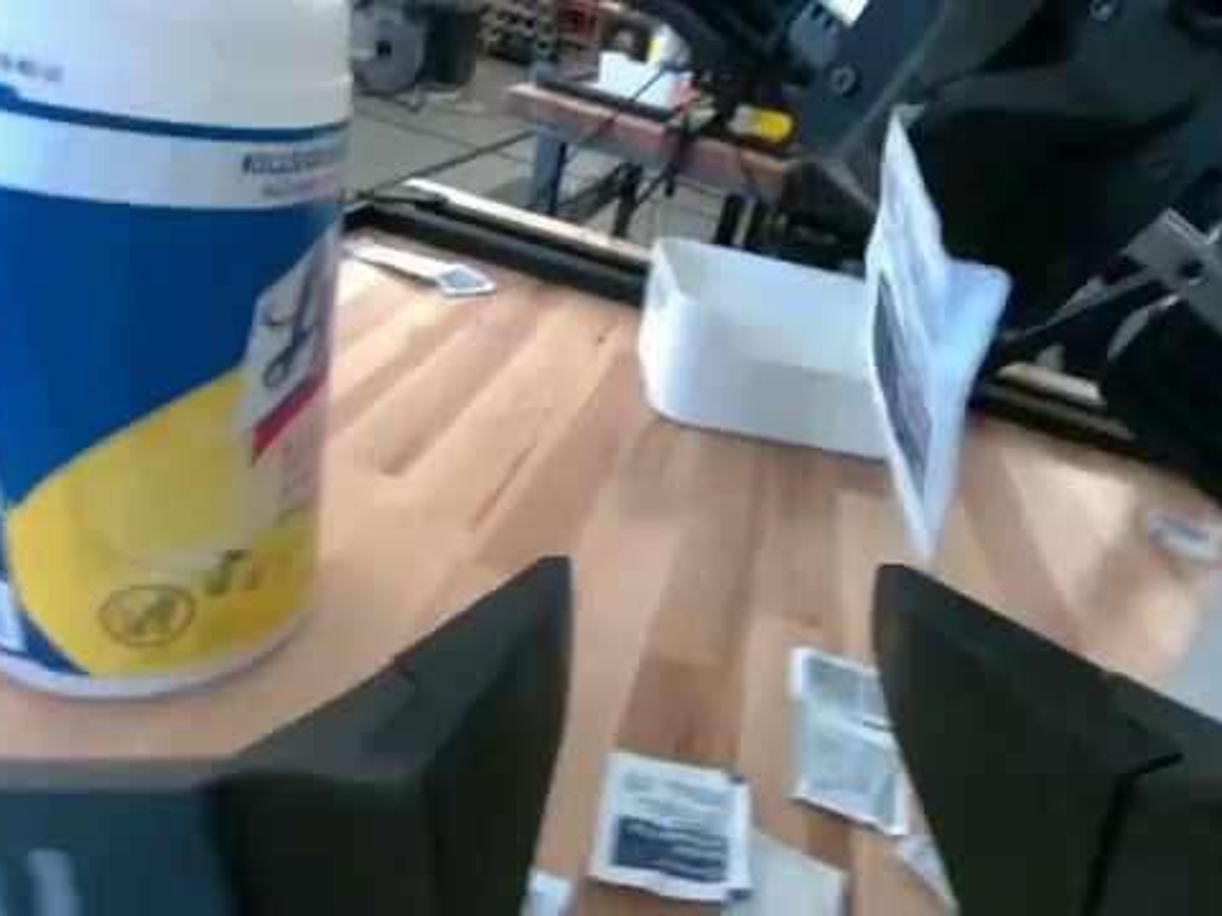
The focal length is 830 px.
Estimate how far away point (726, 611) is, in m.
0.379
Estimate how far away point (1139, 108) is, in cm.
14.8
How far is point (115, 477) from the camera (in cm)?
21.9
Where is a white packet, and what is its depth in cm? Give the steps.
Pixel: (673, 818)
Endpoints: (600, 816), (750, 845)
Span in pixels = √((750 − 600)² + (845 − 816)²) = 153 px
Actual span ≈ 5.1 cm
Distance = focal length × actual span / span in pixels = 830 × 5.1 / 153 = 27.7 cm
